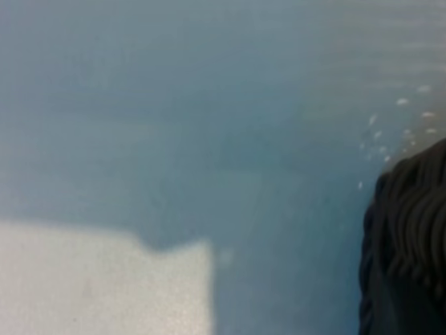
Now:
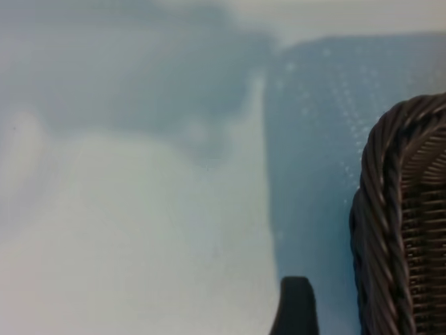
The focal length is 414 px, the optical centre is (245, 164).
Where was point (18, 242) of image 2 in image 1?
out of view
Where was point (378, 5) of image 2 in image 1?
out of view
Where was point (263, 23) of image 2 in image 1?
out of view
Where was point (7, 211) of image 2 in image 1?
out of view
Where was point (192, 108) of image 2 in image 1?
out of view
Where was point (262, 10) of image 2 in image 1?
out of view
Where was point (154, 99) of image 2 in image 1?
out of view
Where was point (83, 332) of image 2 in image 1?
out of view
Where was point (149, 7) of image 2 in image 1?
out of view
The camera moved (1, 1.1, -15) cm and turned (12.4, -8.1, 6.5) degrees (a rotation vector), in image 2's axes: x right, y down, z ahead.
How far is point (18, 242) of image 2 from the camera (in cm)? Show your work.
Same point in image 1: out of view, so can't triangulate
Depth ≈ 31.9 cm
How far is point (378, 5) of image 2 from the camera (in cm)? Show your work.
Same point in image 1: out of view, so can't triangulate
Depth ≈ 37.7 cm
